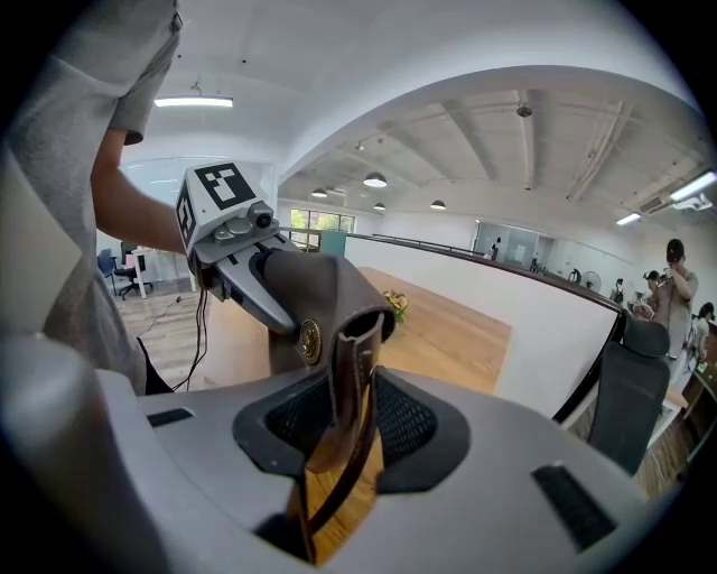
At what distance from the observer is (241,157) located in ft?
8.34

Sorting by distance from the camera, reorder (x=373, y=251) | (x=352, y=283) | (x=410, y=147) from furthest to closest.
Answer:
(x=410, y=147) → (x=373, y=251) → (x=352, y=283)

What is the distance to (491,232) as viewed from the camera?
5.21m

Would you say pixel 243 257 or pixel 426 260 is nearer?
pixel 243 257

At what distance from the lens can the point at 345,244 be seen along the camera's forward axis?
62.36 inches

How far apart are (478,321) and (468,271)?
264mm

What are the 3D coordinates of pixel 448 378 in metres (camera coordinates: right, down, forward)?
(0.211, 0.226, 0.346)

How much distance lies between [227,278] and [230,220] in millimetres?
66

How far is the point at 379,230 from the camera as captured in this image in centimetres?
710.0

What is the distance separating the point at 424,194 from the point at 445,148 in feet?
7.96

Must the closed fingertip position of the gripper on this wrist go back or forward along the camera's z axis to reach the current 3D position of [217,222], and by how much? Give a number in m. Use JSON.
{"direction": "forward", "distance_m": 0.026}

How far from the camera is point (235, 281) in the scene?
5.26 inches

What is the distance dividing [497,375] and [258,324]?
2.265 feet

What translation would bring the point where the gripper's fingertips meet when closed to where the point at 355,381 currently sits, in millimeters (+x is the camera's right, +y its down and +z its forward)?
(5, 4, -16)

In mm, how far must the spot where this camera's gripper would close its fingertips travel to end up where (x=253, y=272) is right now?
121

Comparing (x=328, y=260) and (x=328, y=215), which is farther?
(x=328, y=215)

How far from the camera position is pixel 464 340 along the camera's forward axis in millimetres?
502

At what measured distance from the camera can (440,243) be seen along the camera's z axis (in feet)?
19.21

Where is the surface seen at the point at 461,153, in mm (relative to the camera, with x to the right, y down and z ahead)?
(2693, -3472, 3453)

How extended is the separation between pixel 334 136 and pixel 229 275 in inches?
93.60

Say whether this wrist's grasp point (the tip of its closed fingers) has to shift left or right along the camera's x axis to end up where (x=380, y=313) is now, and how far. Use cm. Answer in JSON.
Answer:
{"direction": "right", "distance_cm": 1.8}

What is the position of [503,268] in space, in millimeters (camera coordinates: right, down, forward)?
(660, -68, 641)

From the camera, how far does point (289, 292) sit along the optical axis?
0.461 ft

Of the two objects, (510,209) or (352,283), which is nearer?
(352,283)

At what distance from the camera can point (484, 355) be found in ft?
1.39

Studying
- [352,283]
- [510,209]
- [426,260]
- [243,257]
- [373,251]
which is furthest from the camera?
[510,209]

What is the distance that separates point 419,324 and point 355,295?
0.55 metres
